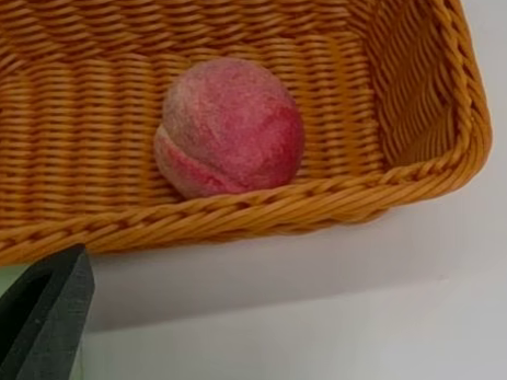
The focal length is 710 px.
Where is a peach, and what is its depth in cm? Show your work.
Location: (230, 137)
Edge pixels: (156, 134), (300, 117)
Size in pixels = sqrt((300 - 156)^2 + (134 - 117)^2) = 145 px
Actual size: about 7.1 cm
Distance = focal length * actual size / size in pixels = 710 * 7.1 / 145 = 34.8 cm
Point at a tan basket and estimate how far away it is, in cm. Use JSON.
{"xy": [35, 14], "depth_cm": 40.5}
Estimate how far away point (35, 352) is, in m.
0.091
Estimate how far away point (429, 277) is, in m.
0.385
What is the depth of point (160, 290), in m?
0.389
